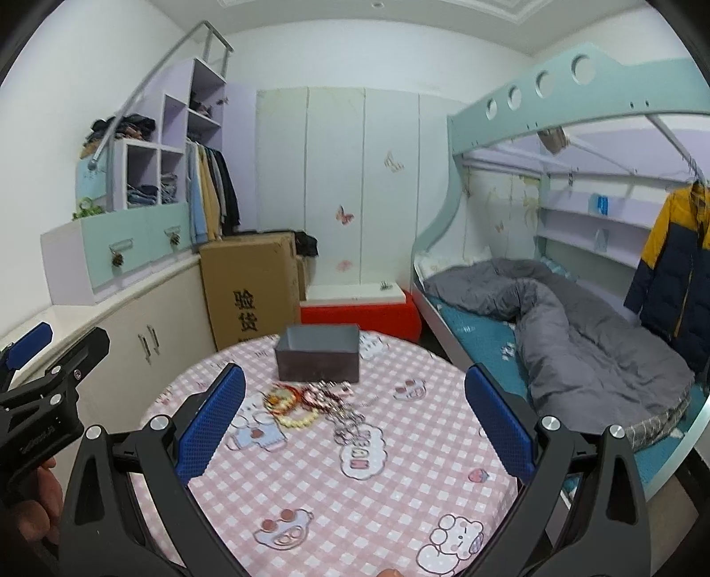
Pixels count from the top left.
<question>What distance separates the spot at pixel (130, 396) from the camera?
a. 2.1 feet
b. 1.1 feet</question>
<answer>a. 2.1 feet</answer>
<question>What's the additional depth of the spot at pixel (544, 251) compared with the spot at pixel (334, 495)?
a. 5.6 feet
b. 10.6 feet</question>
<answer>a. 5.6 feet</answer>
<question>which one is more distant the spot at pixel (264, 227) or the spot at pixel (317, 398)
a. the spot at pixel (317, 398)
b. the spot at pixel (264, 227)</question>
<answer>b. the spot at pixel (264, 227)</answer>
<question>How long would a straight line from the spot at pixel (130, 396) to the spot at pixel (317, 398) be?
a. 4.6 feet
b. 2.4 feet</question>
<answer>b. 2.4 feet</answer>
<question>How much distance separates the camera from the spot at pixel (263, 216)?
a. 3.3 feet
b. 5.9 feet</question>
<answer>b. 5.9 feet</answer>
